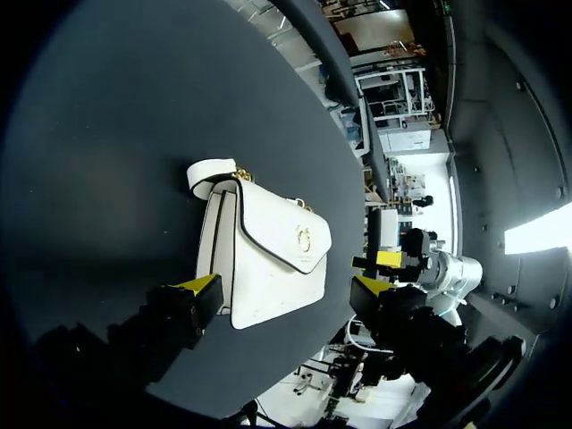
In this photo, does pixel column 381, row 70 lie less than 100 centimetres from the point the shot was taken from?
No
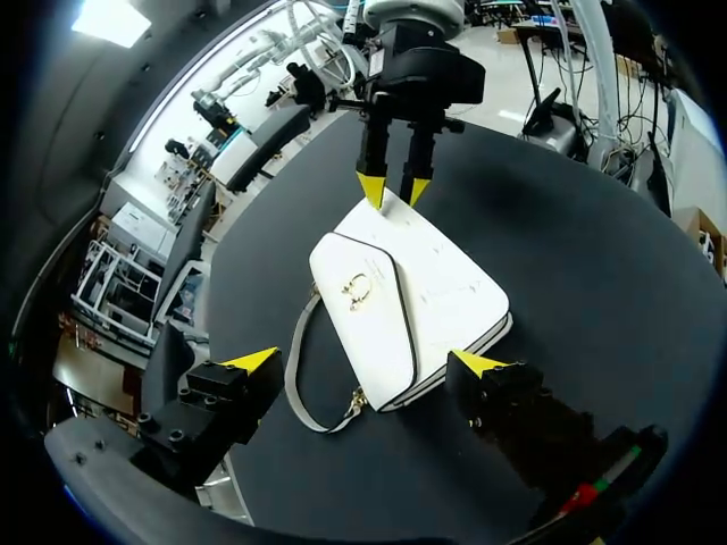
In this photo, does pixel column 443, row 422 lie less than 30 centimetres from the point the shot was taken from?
Yes
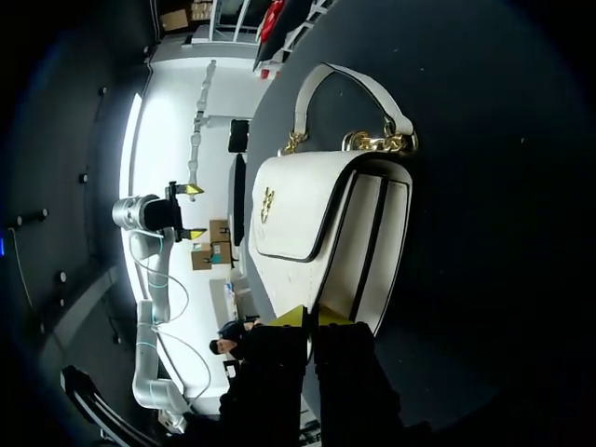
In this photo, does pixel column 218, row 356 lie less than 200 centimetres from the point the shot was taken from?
No
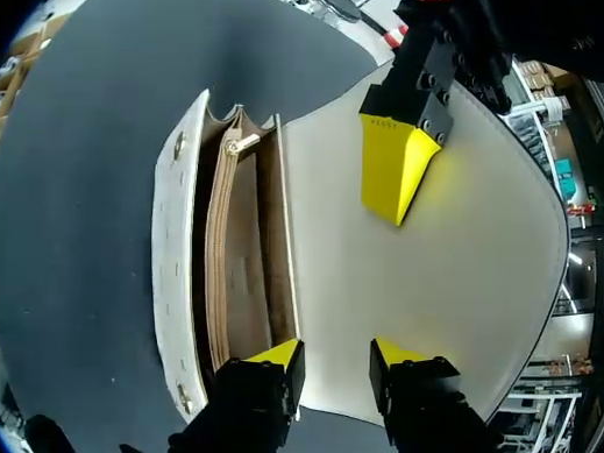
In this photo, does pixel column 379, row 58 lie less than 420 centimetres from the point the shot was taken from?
Yes
